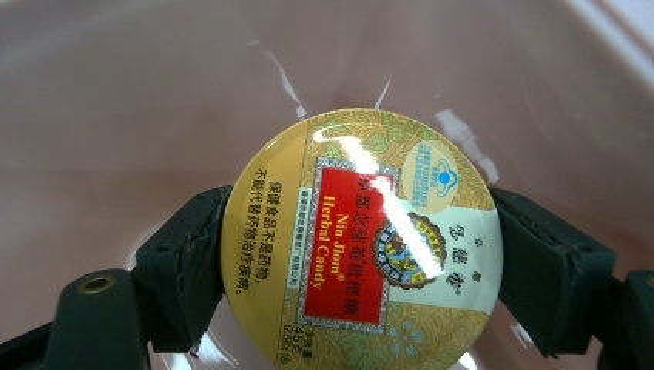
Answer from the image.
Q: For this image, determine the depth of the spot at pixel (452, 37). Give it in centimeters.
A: Approximately 20.7 cm
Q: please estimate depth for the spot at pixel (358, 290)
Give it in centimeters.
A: Approximately 7.6 cm
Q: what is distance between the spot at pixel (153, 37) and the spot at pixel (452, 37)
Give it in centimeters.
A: Approximately 18.7 cm
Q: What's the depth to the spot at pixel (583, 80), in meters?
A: Approximately 0.198 m
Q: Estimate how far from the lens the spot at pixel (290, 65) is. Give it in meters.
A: Approximately 0.203 m
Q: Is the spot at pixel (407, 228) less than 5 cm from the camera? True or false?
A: False
